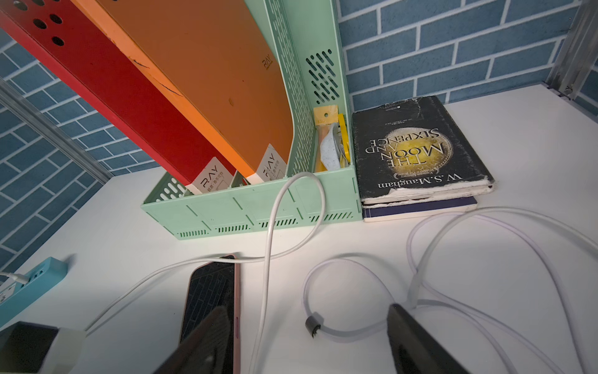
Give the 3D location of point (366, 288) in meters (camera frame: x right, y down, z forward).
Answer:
(0.072, 0.098, 0.235)

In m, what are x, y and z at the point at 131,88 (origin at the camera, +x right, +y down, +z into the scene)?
(-0.209, -0.121, 0.257)

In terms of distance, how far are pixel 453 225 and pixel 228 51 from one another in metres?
0.346

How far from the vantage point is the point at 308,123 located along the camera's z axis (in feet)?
1.373

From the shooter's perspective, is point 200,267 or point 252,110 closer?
point 252,110

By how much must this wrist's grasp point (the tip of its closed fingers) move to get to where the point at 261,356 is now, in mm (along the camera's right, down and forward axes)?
(-44, 109, 127)

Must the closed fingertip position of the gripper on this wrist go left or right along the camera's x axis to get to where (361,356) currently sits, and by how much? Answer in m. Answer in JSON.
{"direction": "right", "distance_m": 0.055}

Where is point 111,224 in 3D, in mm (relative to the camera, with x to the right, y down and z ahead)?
(-455, 68, 499)

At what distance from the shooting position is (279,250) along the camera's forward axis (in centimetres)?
30.5

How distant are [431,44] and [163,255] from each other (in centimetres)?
59.6

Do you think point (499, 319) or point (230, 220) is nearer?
point (499, 319)

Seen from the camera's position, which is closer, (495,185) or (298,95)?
(495,185)

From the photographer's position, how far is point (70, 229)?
552mm

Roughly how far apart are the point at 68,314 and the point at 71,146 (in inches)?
21.23

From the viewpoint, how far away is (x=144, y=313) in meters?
0.303

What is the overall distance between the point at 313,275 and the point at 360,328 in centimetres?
7.5

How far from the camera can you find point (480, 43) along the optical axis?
1.212 ft

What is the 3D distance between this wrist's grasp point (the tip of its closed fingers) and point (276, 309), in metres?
0.176

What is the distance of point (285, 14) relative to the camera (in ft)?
1.135

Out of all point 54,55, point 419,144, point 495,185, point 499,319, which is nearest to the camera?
point 499,319

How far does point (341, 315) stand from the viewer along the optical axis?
0.737 ft

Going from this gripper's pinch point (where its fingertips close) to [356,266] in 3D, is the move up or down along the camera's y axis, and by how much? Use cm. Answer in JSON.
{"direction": "down", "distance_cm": 3.1}

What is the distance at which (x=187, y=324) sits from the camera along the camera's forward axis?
26.4 cm

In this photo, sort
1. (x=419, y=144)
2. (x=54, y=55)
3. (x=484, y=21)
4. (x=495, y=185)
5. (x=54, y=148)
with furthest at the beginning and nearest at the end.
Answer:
(x=54, y=148) > (x=484, y=21) > (x=419, y=144) > (x=495, y=185) > (x=54, y=55)

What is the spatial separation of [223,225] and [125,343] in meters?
0.188

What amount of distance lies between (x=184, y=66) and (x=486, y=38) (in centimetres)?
48.1

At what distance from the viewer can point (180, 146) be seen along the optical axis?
29.5 centimetres
